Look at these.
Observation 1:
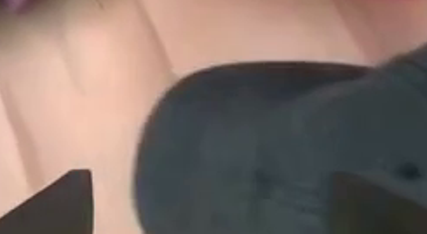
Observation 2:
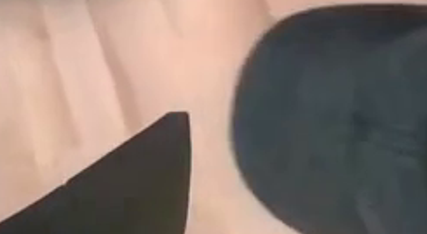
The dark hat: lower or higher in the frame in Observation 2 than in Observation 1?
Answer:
Higher.
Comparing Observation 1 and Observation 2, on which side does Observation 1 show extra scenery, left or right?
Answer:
Right.
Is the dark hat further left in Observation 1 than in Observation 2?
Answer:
Yes.
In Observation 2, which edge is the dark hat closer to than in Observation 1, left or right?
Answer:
Right.
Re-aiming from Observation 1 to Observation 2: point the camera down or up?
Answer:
Down.
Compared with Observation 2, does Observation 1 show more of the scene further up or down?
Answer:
Up.
